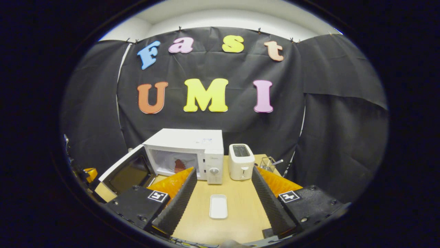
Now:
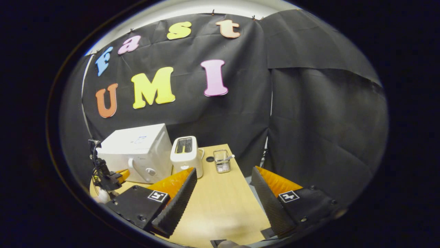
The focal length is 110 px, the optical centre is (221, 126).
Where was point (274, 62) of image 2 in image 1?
[309, 88]
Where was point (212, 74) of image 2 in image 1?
[262, 93]
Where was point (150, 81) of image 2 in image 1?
[205, 88]
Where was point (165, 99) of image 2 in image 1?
[218, 108]
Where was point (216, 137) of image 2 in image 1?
[256, 147]
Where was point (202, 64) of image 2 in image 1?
[254, 82]
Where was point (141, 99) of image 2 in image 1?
[193, 103]
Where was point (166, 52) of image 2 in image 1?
[222, 63]
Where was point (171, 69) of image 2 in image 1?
[226, 81]
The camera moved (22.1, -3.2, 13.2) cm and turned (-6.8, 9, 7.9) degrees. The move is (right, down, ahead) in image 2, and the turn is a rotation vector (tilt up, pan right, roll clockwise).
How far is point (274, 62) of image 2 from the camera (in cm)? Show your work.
In image 1: (309, 88)
Lens distortion: too large to triangulate
Depth by eye ≈ 66.1 cm
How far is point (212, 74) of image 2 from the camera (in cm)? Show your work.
In image 1: (262, 93)
Lens distortion: too large to triangulate
Depth by eye ≈ 71.3 cm
